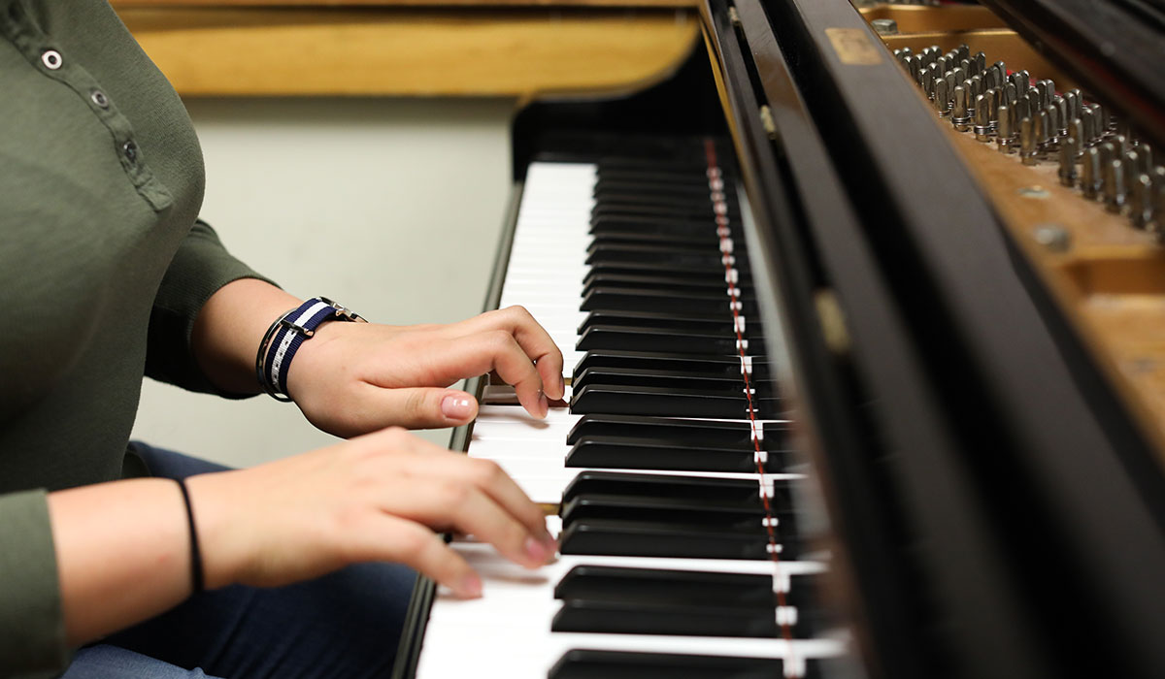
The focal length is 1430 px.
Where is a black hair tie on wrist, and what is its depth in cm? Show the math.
Location: (193, 544)
Opposite edges: (183, 479), (199, 591)
Size in the image = √((199 − 183)² + (591 − 479)²) = 113 px
True size ≈ 4.7 cm
Distance = focal length × true size ÷ size in the image = 1430 × 4.7 ÷ 113 = 59.5 cm
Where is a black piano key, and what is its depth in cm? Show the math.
Location: (670, 539)
Opposite edges: (560, 534), (796, 546)
Size in the image = √((796 − 560)² + (546 − 534)²) = 236 px
True size ≈ 10.3 cm
Distance = focal length × true size ÷ size in the image = 1430 × 10.3 ÷ 236 = 62.4 cm
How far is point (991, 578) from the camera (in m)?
0.475
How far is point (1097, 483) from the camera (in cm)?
48.3
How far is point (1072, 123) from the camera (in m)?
0.742
